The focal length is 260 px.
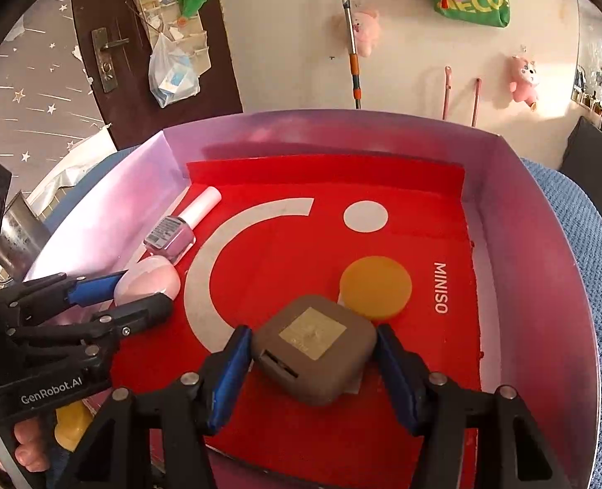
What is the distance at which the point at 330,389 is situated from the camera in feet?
0.285

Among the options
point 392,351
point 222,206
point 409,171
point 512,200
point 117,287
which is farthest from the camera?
point 222,206

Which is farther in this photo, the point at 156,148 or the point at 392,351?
the point at 156,148

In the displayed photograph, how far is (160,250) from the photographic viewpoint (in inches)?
6.66

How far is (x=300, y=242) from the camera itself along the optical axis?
0.177m

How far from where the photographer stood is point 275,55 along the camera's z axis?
3.341ft

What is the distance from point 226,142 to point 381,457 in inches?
10.20

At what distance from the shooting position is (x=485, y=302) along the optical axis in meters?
0.120

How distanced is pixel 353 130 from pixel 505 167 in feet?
0.380

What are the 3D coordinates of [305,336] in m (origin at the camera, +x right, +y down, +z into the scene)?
(0.002, 0.040, 0.105)

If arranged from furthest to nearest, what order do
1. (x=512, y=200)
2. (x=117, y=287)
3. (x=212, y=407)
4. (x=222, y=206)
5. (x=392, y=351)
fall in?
1. (x=222, y=206)
2. (x=117, y=287)
3. (x=512, y=200)
4. (x=392, y=351)
5. (x=212, y=407)

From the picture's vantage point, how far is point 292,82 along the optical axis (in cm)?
111.5

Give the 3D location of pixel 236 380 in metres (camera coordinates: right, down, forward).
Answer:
(-0.026, 0.052, 0.086)

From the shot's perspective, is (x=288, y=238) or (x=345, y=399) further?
(x=288, y=238)

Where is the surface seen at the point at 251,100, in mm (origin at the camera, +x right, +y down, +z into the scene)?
(-284, -819, 1262)

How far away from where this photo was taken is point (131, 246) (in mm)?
209

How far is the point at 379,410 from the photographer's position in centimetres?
9.6

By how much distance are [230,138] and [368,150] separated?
123 mm

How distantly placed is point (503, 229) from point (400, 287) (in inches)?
3.46

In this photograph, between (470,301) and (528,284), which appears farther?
(470,301)

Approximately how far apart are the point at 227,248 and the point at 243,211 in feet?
0.131

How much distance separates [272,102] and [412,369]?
143.9 cm

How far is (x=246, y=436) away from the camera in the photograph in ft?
0.314
